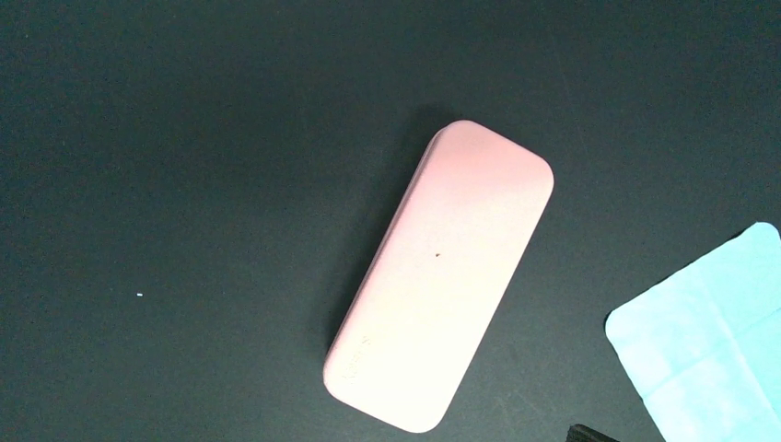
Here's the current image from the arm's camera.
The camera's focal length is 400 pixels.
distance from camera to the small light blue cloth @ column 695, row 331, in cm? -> 25.4 cm, roughly.
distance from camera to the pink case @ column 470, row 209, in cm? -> 21.1 cm, roughly.
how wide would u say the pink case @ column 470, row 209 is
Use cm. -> I'd estimate 6.9 cm.
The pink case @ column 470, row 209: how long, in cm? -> I'd put the pink case @ column 470, row 209 at 16.1 cm.
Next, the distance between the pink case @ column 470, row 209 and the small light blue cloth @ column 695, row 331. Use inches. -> Just about 7.0 in.
